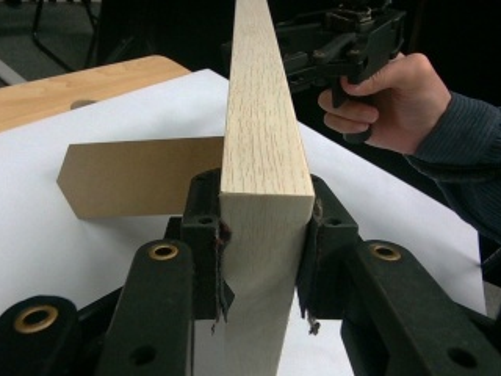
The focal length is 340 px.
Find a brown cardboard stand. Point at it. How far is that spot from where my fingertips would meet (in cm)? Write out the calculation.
Where the fingertips would meet: pixel (251, 210), depth ≈ 11.4 cm
Brown cardboard stand: pixel (132, 177), depth ≈ 26.1 cm
Ahead = object depth - fingertip depth = 26.1 - 11.4 = 14.7 cm
Right of the fingertips ≈ -7.9 cm
Down from the fingertips ≈ -1.6 cm
Distance = sqrt(ahead^2 + right^2 + down^2) = sqrt(14.7^2 + (-7.9)^2 + (-1.6)^2) = 16.8 cm
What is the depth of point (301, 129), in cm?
55.5
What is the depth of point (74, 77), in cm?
48.1
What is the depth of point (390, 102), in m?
0.288
